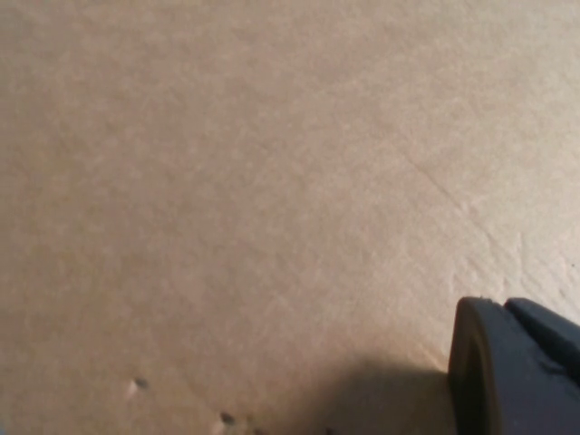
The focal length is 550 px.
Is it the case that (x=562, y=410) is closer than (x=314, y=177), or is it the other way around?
(x=562, y=410)

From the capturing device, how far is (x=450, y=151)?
0.155 m

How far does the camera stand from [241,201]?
0.128 metres

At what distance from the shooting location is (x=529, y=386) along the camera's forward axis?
0.082m

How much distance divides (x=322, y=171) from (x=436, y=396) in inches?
2.32

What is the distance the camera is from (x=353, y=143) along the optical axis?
5.82 inches

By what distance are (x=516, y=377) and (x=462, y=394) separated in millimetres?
26

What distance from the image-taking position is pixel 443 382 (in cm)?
12.0

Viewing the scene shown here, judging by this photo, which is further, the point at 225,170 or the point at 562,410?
the point at 225,170

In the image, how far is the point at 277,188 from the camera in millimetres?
133

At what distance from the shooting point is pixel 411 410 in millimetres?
115

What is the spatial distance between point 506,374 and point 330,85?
9.9cm

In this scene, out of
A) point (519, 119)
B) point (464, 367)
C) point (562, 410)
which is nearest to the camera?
point (562, 410)

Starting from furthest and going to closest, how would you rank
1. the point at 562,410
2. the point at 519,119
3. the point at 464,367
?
the point at 519,119 > the point at 464,367 > the point at 562,410

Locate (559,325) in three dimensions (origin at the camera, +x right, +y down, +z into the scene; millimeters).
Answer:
(49, 19, 101)

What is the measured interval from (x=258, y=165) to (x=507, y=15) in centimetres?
12.5

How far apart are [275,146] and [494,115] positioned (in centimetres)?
7.3

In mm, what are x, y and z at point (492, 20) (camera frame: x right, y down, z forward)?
(71, -72, 198)

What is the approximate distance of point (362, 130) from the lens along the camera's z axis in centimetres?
15.1

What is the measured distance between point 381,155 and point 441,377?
0.059 meters

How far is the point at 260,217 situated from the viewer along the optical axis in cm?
12.7

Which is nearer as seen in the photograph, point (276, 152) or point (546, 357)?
point (546, 357)

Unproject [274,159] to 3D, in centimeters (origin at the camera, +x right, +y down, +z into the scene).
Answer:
(-0.4, -1.6, 13.7)
